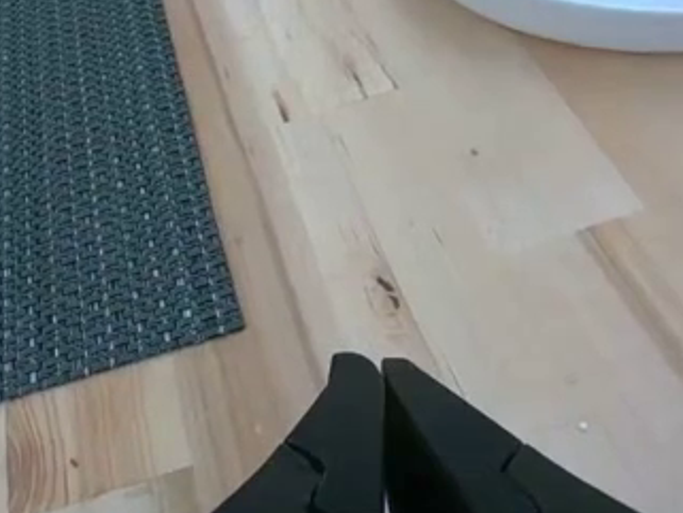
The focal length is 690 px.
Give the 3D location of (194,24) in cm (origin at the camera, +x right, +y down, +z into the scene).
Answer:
(-5.4, -8.4, 25.2)

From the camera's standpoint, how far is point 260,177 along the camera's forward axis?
206mm

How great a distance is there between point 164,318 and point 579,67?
14.7 centimetres

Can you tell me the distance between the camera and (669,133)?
0.202 m

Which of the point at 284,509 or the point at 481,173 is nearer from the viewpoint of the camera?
the point at 284,509

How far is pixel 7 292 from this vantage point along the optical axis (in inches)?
7.44

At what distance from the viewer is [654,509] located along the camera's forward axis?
5.63 inches

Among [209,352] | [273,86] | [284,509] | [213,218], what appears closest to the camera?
[284,509]

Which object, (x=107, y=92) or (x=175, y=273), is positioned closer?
(x=175, y=273)

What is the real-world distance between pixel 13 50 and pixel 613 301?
0.729 feet

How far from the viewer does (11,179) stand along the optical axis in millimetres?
215

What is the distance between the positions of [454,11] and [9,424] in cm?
19.0

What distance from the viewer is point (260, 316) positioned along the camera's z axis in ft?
0.584

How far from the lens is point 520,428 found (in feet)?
0.509

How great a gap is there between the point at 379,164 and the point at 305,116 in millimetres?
32

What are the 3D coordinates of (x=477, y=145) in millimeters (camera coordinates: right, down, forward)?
(39, -32, 205)

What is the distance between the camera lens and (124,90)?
0.235 metres

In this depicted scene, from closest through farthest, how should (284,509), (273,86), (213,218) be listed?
(284,509), (213,218), (273,86)

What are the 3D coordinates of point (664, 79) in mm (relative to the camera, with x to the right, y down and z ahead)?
(97, -53, 214)

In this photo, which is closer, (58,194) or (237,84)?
(58,194)

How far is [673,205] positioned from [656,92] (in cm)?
4.3

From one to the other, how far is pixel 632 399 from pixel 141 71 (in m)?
0.185

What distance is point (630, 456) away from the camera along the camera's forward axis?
0.491 feet
